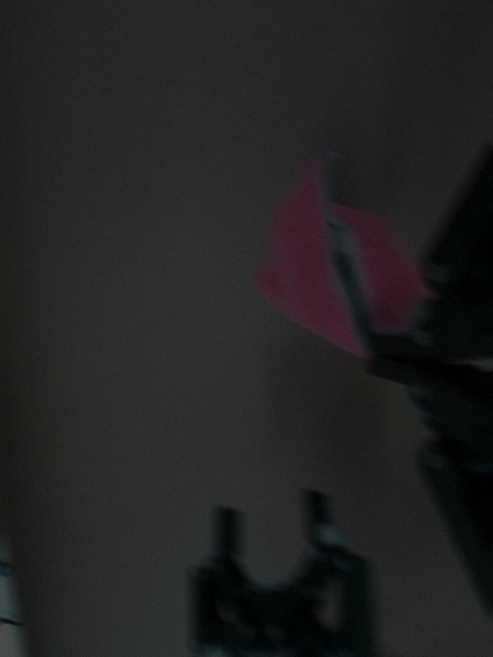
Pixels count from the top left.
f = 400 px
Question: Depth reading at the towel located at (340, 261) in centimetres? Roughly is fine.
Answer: Approximately 18cm.

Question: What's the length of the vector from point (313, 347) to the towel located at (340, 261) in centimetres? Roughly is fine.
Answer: Approximately 38cm.

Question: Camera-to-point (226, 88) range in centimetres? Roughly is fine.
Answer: Approximately 47cm.

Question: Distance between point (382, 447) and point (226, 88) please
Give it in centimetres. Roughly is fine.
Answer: Approximately 53cm.

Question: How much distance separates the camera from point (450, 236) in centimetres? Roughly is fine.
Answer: Approximately 10cm.

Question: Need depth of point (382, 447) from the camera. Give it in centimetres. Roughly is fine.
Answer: Approximately 60cm.

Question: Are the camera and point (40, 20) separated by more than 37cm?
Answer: Yes.

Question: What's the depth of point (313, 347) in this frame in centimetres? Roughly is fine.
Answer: Approximately 56cm.

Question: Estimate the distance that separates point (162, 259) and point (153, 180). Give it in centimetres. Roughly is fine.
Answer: Approximately 10cm.

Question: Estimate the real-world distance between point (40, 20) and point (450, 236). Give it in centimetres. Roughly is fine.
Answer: Approximately 57cm.

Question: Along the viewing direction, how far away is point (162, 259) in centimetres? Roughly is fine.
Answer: Approximately 54cm.

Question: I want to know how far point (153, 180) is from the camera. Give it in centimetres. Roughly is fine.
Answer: Approximately 51cm.

